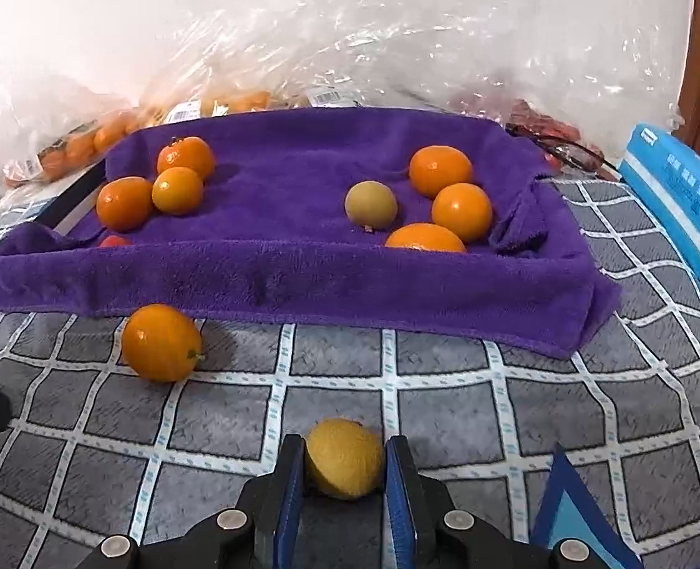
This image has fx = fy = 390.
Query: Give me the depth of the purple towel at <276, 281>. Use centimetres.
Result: Looking through the camera, the purple towel at <276, 281> is about 15.1 centimetres away.
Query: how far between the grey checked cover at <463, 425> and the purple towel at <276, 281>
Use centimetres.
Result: Between the grey checked cover at <463, 425> and the purple towel at <276, 281>, the distance is 8.9 centimetres.
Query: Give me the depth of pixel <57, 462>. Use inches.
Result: Along the camera's viewing axis, pixel <57, 462> is 4.3 inches out.
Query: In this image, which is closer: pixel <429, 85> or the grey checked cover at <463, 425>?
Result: Out of pixel <429, 85> and the grey checked cover at <463, 425>, closest to the camera is the grey checked cover at <463, 425>.
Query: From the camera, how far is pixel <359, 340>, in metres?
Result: The camera sees pixel <359, 340> at a depth of 0.155 metres.
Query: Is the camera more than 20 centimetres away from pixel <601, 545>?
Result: no
